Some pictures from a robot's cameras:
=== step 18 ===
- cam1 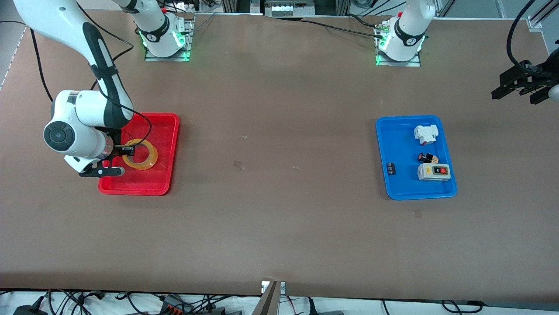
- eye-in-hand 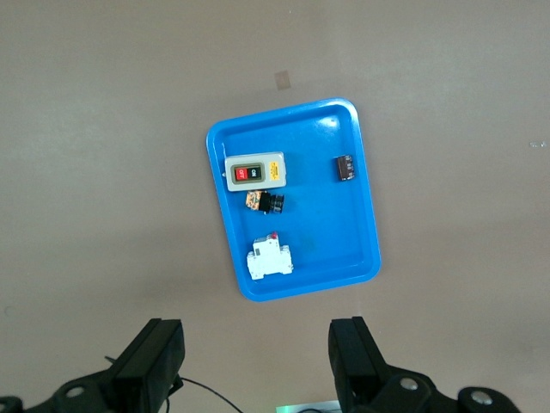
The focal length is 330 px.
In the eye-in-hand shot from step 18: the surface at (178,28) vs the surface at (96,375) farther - the surface at (178,28)
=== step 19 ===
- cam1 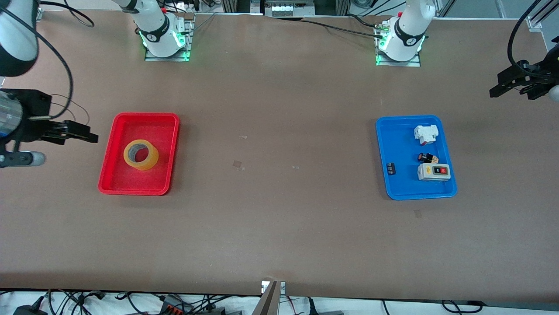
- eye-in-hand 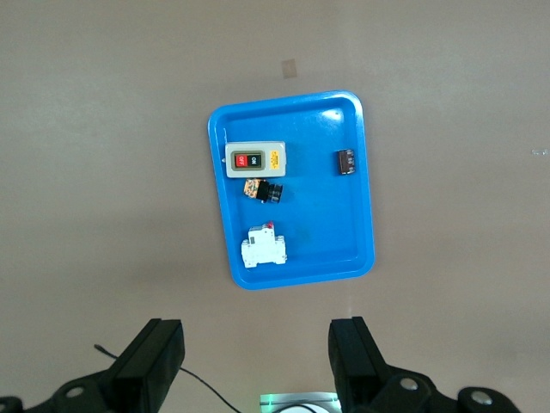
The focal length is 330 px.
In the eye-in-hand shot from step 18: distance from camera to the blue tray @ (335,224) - 624 mm
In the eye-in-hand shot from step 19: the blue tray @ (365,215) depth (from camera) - 596 mm
